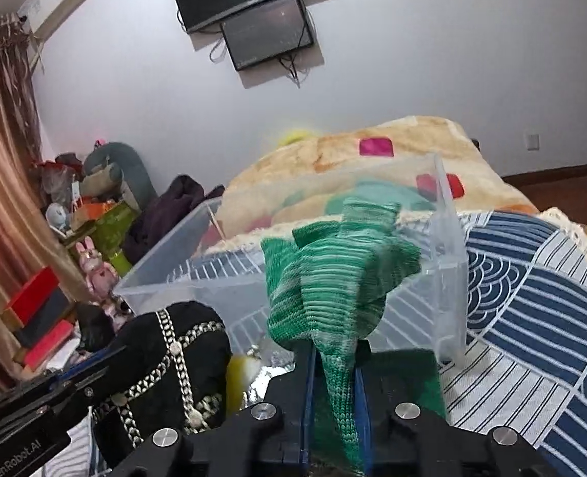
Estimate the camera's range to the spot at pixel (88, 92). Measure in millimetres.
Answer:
1555 mm
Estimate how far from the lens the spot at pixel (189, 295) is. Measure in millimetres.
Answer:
195 mm
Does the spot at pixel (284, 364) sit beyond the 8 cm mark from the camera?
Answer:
yes
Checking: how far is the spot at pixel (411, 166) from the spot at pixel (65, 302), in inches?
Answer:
51.8 in
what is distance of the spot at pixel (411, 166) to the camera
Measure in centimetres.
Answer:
26.7 cm
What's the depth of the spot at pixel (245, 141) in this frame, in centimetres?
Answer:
163.8 cm
